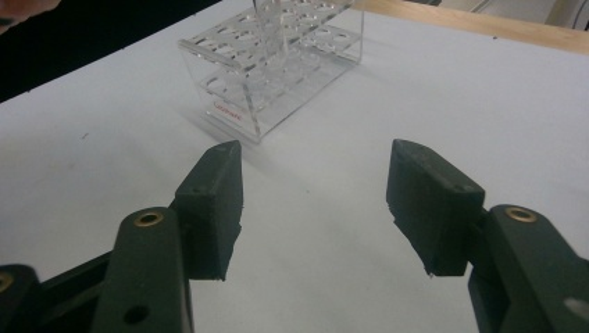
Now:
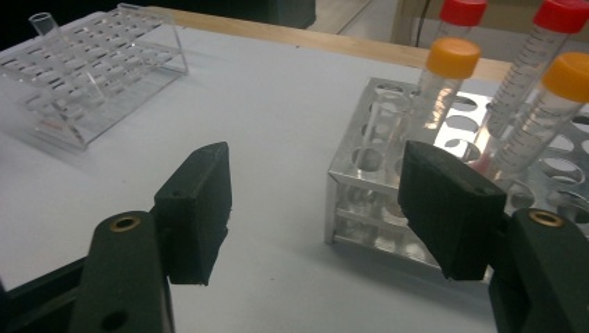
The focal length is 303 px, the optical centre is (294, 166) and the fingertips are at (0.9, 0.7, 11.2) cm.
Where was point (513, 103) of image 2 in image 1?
out of view
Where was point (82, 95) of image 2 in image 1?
[266, 82]
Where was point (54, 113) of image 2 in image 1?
[236, 99]
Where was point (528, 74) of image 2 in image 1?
out of view
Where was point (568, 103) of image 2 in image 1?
out of view
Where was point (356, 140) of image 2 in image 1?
out of view
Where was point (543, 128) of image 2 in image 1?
out of view
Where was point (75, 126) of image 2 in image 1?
[256, 117]
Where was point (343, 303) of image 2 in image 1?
out of view
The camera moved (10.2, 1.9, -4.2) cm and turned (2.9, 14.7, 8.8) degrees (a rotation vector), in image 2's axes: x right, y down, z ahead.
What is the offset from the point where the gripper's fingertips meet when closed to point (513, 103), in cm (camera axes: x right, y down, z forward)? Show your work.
Same point in image 1: out of view, so can't triangulate
Depth ≈ 17.7 cm
Right of the camera = (x - centre x) × depth / focal length = (513 - 294) × 17.7 / 303 = 12.8 cm
Down from the camera = (y - centre y) × depth / focal length = (103 - 166) × 17.7 / 303 = -3.7 cm
From the fingertips = (right, down, depth) - fingertips = (12.8, -3.7, 17.7) - (0.9, 0.7, 11.2) = (11.9, -4.4, 6.5) cm
Between the fingers? no
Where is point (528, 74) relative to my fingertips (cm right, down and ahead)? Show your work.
Same point in image 1: out of view, so can't triangulate
Depth ≈ 16.4 cm
Right of the camera ≈ 12.8 cm
Down from the camera ≈ -5.1 cm
From the fingertips = (right, down, depth) - fingertips = (12.8, -5.1, 16.4) - (0.9, 0.7, 11.2) = (11.9, -5.8, 5.2) cm
Between the fingers? no
